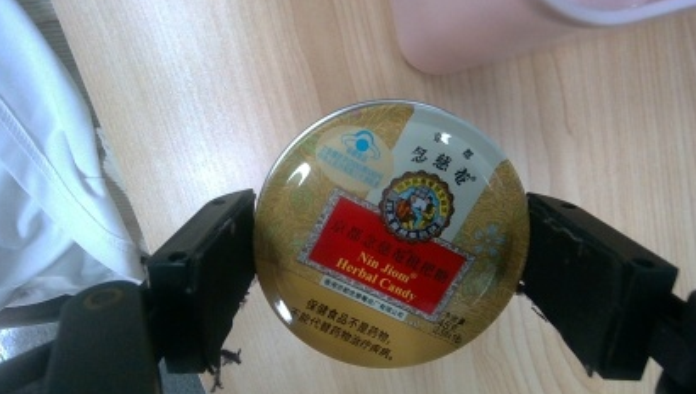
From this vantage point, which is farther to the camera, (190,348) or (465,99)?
(465,99)

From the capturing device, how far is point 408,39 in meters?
0.18

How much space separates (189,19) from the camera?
19.2 centimetres

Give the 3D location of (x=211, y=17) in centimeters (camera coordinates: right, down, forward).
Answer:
(-7.1, -9.4, 19.2)

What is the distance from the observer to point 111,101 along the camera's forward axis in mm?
197

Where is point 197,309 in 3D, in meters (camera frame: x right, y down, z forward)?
(-0.027, 0.021, 0.067)

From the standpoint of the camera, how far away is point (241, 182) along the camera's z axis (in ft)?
0.69

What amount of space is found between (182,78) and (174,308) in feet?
0.54

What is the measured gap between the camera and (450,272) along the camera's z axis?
0.09 meters

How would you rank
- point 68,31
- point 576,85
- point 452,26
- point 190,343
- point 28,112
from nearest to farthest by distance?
point 190,343
point 452,26
point 68,31
point 576,85
point 28,112

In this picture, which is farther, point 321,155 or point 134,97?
point 134,97

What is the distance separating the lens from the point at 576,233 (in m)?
0.08

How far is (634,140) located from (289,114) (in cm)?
20.6

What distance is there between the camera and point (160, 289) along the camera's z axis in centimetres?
6.6

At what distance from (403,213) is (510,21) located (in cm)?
6.2

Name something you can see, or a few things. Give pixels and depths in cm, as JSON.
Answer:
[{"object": "round gold candy tin", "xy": [391, 231], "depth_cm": 8.5}, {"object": "white sleeve", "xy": [41, 165], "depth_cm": 24.4}]

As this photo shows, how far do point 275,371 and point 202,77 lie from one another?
18.1 cm

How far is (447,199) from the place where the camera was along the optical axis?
83 millimetres
